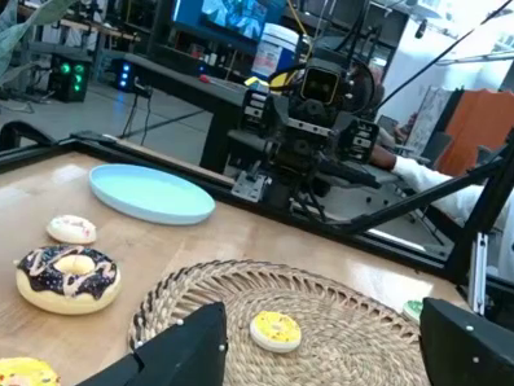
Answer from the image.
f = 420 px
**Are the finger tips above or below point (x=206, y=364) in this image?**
Above.

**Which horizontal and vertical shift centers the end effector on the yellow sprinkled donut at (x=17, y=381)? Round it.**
7 inches left and 5 inches down.

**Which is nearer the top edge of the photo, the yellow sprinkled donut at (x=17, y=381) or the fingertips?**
The fingertips.

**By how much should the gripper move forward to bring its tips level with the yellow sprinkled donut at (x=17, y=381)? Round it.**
4 inches.

